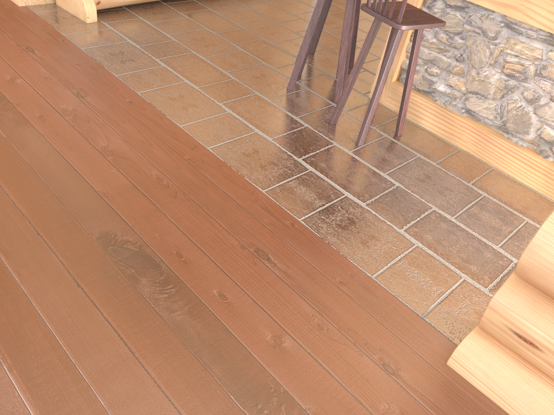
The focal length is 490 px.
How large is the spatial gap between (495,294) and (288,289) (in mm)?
890

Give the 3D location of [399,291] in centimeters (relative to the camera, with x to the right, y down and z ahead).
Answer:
(60, 41, 241)

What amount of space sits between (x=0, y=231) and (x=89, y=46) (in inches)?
86.1

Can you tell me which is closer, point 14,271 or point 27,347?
point 27,347

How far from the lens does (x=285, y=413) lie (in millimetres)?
1825

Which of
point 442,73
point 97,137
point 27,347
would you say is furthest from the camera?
point 442,73

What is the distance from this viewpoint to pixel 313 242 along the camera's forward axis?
8.46 ft

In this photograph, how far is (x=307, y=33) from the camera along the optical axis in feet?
12.0

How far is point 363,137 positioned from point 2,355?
98.1 inches

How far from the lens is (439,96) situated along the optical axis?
3.71 meters

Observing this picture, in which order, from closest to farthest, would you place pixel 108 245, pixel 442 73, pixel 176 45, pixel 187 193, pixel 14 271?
pixel 14 271
pixel 108 245
pixel 187 193
pixel 442 73
pixel 176 45

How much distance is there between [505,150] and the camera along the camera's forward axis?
3.41 metres

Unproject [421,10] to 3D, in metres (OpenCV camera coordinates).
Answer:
(0.95, -1.29, 3.20)

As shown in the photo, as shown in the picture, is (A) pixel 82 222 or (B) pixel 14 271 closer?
(B) pixel 14 271

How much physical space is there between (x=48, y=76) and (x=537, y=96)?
3342 mm

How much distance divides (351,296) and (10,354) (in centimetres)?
145

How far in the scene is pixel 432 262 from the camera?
2.61 m

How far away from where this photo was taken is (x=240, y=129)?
3335 mm

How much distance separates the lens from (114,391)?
1.78 m

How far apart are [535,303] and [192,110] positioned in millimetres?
2450

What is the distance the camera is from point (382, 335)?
7.15ft

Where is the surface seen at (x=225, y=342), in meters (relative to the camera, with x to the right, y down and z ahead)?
(-0.21, 0.56, 2.02)

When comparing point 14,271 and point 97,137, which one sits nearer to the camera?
point 14,271
